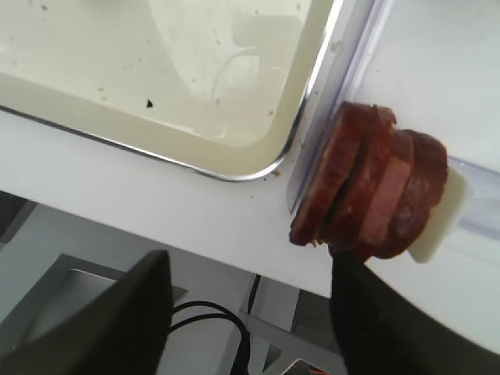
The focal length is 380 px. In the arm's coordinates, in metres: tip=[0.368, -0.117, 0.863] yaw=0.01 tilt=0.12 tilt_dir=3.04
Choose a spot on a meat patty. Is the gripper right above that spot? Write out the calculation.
Meat patty: at (336, 163)
Spot straight below the gripper: (272, 172)
Gap right in the picture ≈ 0.026 m
Gap up in the picture ≈ 0.030 m
Picture right, in the arm's axes = (cos(yaw), sin(yaw)) = (cos(0.01), sin(0.01)) = (1.000, 0.010)
Picture up, in the arm's axes = (-sin(yaw), cos(yaw)) = (-0.010, 1.000)
Move = gap right * picture right + gap up * picture up = 0.026 * (1.000, 0.010) + 0.030 * (-0.010, 1.000) = (0.026, 0.030) m
Goal = tip + move = (0.368, -0.117) + (0.026, 0.030) = (0.394, -0.087) m
Length of the move = sqrt(0.026^2 + 0.030^2) = 0.040 m
Lined up (within 0.02 m)? 0.040 >= 0.02, so no
